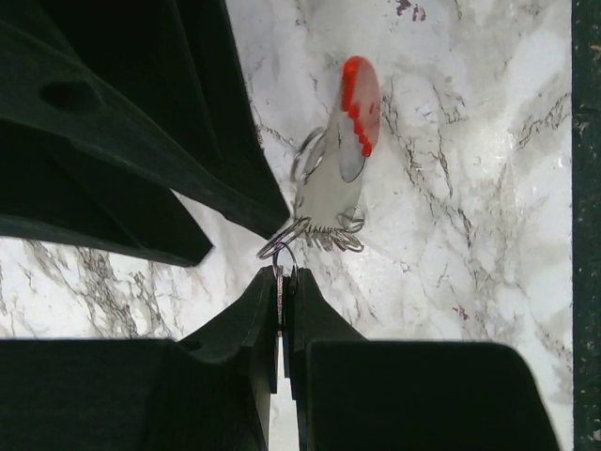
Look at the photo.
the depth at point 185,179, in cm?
9.4
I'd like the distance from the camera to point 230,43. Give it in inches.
4.4
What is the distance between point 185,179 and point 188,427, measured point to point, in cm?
6.6
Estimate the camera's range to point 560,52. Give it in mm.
221
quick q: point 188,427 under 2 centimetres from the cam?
no
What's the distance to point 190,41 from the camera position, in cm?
10.8
